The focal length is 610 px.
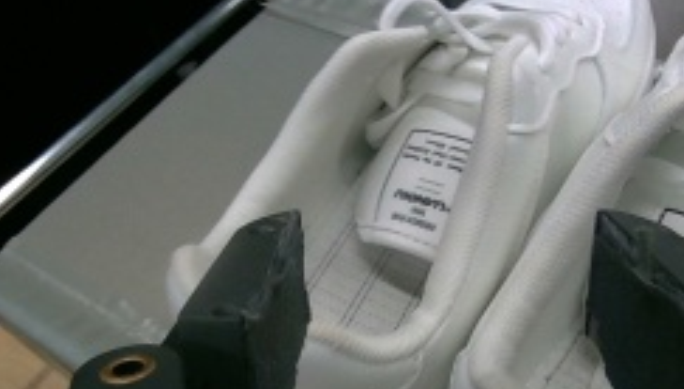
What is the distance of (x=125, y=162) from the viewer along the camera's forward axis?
0.34m

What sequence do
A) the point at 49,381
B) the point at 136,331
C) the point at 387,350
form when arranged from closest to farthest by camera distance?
the point at 387,350 < the point at 136,331 < the point at 49,381

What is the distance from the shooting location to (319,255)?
9.28 inches

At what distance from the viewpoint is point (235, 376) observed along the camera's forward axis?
0.236 ft

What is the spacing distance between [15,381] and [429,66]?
0.43 meters

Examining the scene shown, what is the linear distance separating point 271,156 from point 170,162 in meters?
0.15

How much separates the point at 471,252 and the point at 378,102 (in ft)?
0.29

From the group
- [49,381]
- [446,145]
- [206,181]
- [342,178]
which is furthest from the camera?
[49,381]

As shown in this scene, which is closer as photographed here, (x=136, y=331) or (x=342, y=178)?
(x=342, y=178)

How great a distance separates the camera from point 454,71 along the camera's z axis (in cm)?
22.2

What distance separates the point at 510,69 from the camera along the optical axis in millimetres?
172

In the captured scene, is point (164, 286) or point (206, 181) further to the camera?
point (206, 181)

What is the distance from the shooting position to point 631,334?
0.08 meters

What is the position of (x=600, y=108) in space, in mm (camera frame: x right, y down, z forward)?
(91, -30, 209)

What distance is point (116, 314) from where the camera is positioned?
0.893 feet

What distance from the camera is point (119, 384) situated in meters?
0.07

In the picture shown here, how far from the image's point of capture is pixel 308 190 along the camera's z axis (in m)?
0.22

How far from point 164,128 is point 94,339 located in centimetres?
13.3

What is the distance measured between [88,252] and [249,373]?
254 mm

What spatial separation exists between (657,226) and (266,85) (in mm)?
295

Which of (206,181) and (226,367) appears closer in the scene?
(226,367)

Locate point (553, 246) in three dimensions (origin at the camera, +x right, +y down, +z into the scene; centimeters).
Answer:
(5.4, 1.3, 15.1)

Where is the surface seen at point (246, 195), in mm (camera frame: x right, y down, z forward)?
(-30, 1, 196)
